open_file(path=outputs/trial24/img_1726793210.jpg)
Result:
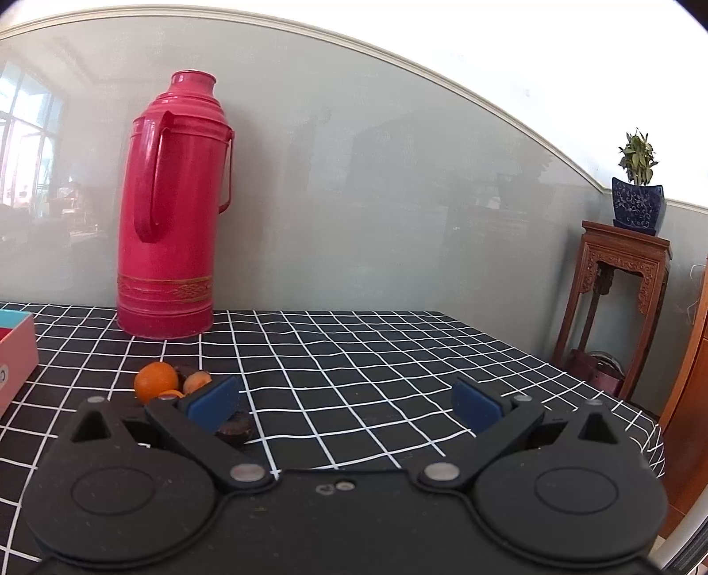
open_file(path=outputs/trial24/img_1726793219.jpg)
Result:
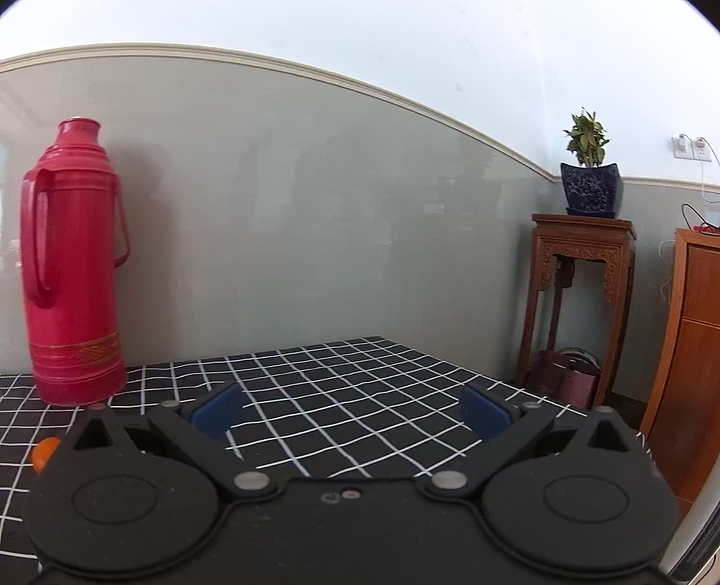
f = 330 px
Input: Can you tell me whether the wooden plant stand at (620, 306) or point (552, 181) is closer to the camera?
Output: wooden plant stand at (620, 306)
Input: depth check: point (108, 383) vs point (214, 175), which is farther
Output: point (214, 175)
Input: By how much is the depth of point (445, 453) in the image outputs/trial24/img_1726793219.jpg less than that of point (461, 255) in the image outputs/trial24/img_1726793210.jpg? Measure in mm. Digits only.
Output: 440
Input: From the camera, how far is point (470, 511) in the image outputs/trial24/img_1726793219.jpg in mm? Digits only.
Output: 47
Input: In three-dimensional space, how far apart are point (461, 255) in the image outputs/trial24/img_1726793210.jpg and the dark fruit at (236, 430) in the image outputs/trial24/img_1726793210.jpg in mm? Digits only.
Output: 646
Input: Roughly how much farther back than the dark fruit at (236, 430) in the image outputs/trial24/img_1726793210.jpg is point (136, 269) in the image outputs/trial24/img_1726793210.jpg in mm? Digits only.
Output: 127
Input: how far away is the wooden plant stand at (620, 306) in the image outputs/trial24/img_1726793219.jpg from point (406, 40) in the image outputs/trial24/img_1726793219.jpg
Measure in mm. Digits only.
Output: 865
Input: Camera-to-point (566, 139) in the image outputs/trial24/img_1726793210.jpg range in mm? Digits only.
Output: 845
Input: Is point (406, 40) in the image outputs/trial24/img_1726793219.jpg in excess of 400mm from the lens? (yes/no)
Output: Yes.
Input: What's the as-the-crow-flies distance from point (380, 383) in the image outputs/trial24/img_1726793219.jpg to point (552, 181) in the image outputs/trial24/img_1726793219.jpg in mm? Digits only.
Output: 1149
